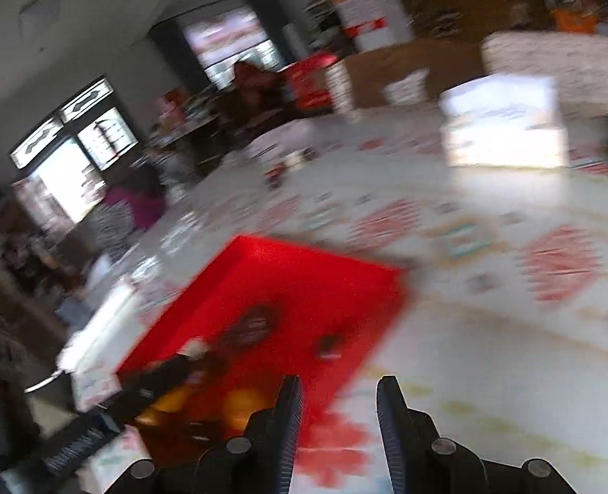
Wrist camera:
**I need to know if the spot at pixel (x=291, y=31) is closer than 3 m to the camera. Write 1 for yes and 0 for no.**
0

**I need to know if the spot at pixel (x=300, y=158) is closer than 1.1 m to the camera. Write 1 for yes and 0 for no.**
1

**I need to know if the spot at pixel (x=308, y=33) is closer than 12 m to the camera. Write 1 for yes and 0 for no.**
1

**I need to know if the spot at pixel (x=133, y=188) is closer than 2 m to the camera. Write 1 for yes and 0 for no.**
1

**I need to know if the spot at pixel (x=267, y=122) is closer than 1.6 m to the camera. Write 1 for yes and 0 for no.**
0

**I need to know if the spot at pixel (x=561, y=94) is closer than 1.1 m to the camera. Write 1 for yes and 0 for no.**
1

